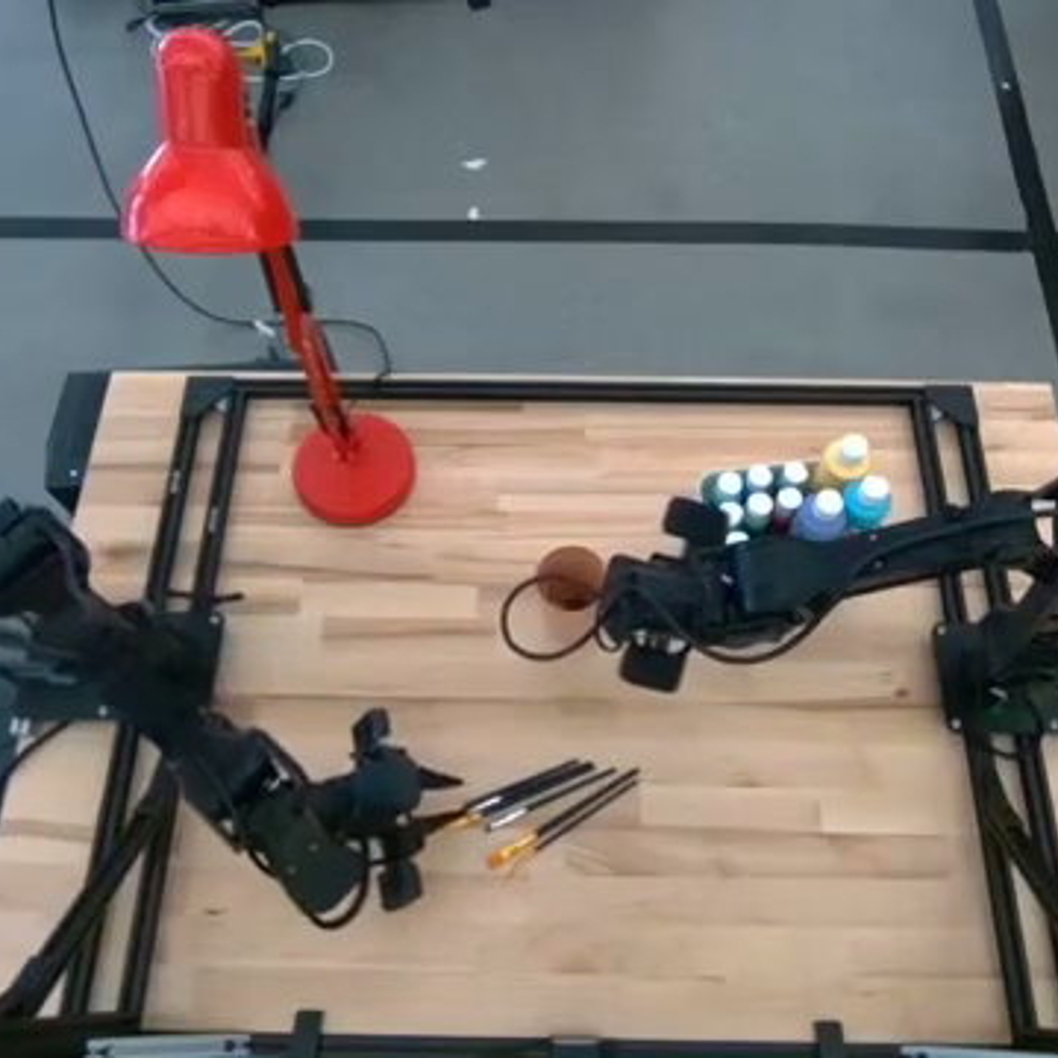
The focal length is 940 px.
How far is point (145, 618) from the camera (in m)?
0.908
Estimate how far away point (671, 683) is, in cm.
91.3
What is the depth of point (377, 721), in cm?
88.8
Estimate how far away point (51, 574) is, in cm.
71.4
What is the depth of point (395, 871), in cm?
82.4
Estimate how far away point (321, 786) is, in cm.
83.6
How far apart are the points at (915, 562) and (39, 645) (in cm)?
63.2
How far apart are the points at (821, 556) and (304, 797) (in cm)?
48.5
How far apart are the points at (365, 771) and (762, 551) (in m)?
0.395
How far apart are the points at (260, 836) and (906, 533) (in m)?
0.567
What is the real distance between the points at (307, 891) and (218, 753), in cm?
13.0
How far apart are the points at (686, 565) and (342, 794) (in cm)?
38.3
